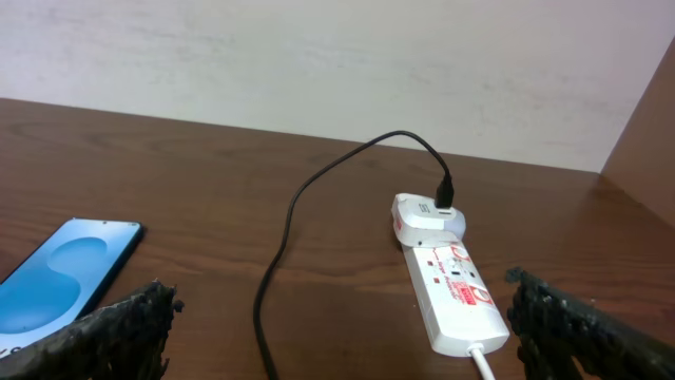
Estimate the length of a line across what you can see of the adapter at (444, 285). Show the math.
Real size: about 6.0 cm
Edge pixels: (416, 296), (477, 273)
Size in the image = sqrt((477 - 416)^2 + (296 - 273)^2) = 65 px
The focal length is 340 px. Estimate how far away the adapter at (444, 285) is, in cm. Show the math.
Depth = focal length * real size / size in the image = 340 * 6.0 / 65 = 31.4 cm
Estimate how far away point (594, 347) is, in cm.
6.6
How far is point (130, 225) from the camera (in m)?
0.335
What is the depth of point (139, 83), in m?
0.552
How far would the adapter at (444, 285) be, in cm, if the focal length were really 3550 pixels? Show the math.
Depth = focal length * real size / size in the image = 3550 * 6.0 / 65 = 327.7 cm
